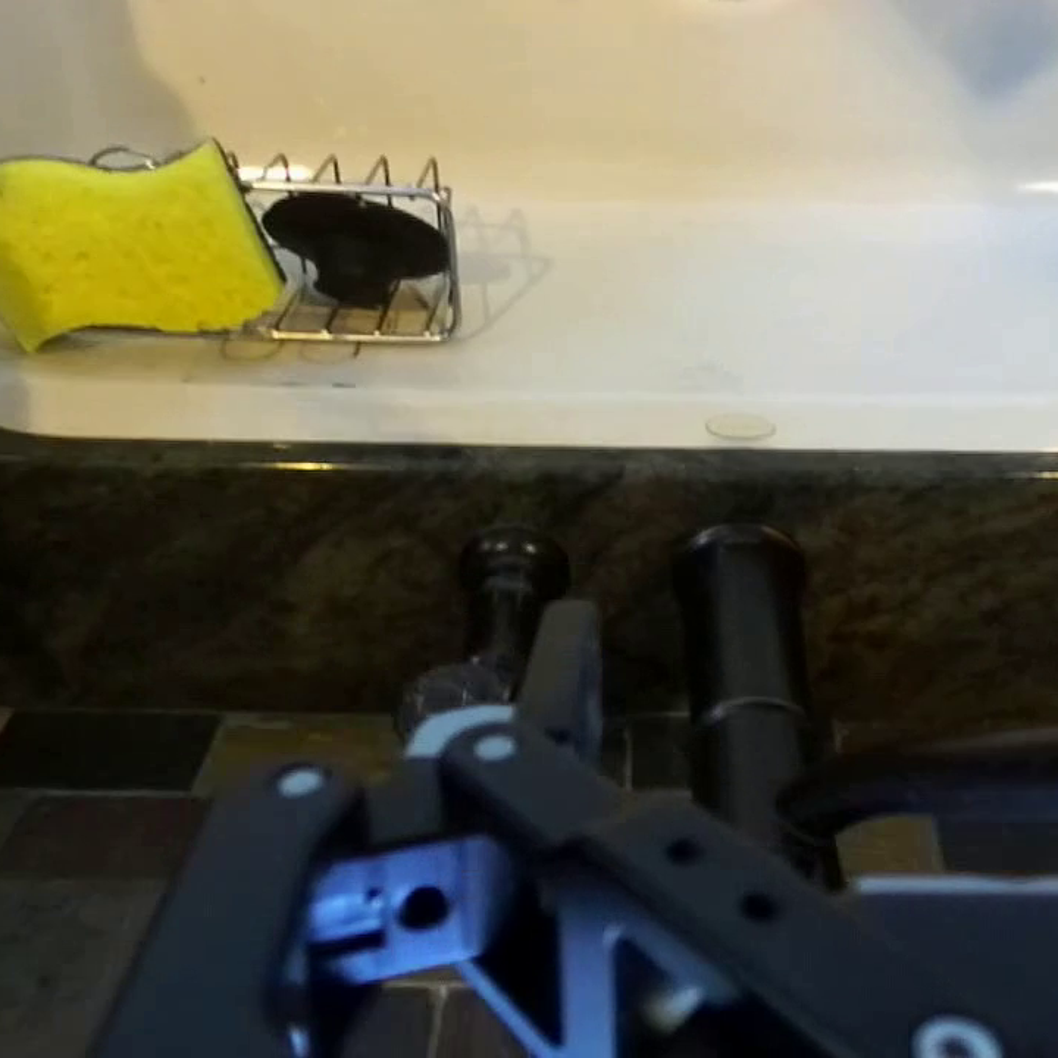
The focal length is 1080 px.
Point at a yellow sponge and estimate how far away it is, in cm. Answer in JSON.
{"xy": [102, 247], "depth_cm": 44.4}
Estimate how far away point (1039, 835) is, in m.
0.474
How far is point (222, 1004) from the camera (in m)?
0.079
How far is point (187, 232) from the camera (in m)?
0.445
